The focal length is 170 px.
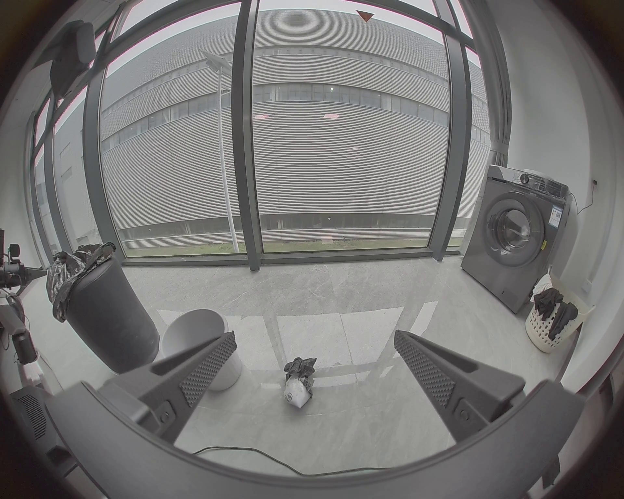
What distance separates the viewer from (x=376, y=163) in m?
1.01

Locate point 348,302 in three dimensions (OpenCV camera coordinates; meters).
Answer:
(0.191, 0.279, 0.869)

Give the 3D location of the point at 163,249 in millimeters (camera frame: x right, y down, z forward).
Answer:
(-1276, -15, 1140)

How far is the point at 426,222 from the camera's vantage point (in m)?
1.25

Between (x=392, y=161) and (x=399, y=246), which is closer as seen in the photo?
(x=392, y=161)

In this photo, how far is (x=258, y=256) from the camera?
1.12m

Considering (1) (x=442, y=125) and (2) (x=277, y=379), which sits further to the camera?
(1) (x=442, y=125)

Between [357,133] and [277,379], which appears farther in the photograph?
[357,133]

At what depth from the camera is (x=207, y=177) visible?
3.086ft

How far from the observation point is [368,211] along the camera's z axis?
1.16 metres

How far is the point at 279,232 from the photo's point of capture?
1.18 m

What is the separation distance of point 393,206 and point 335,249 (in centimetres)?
55.4

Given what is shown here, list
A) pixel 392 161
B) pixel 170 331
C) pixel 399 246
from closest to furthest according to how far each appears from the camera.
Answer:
pixel 170 331, pixel 392 161, pixel 399 246

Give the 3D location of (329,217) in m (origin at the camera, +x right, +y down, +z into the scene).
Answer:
(0.114, -0.230, 1.161)

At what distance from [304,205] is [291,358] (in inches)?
35.02

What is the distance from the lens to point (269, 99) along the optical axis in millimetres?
764

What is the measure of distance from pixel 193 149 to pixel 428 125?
63.77 inches

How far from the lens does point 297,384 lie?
0.44 meters

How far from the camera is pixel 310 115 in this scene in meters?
0.84

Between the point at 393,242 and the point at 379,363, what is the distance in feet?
3.26

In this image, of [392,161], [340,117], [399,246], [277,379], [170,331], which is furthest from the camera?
[399,246]

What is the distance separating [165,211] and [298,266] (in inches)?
43.65

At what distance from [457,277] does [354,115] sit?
4.429 feet
